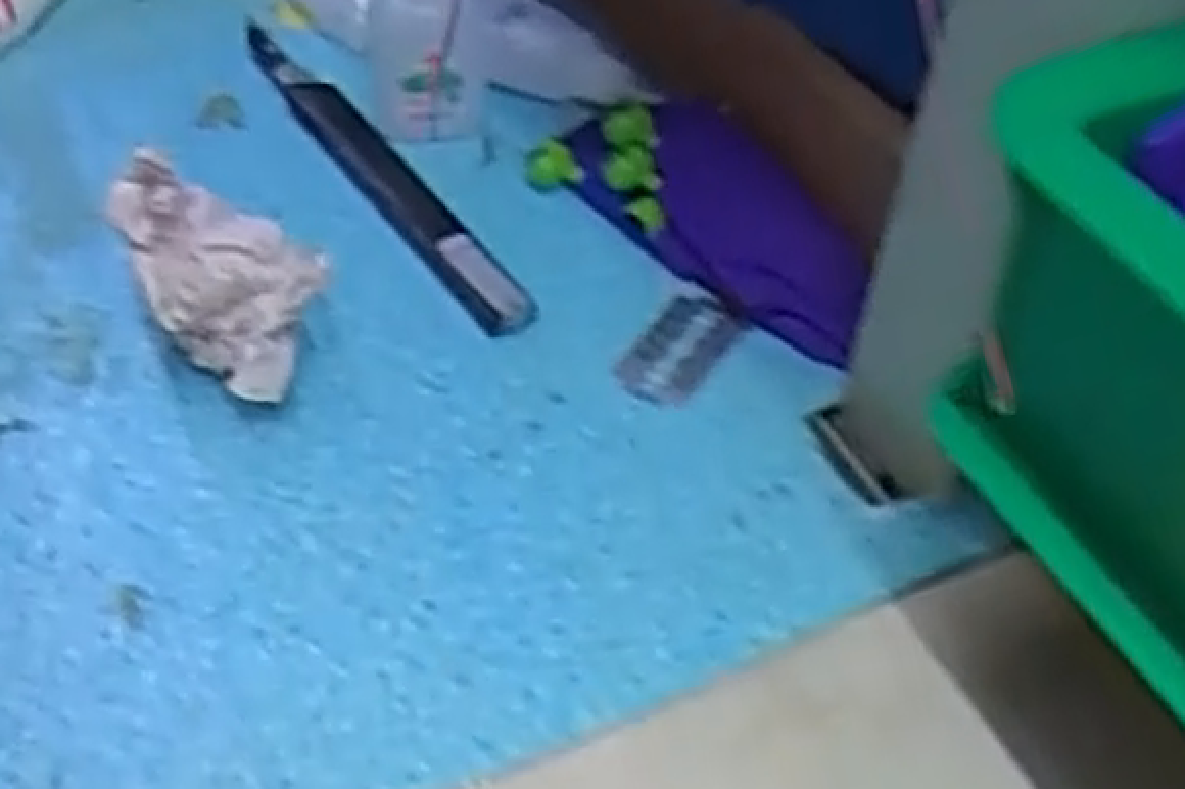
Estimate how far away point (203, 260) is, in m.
0.36
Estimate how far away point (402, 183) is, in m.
0.45
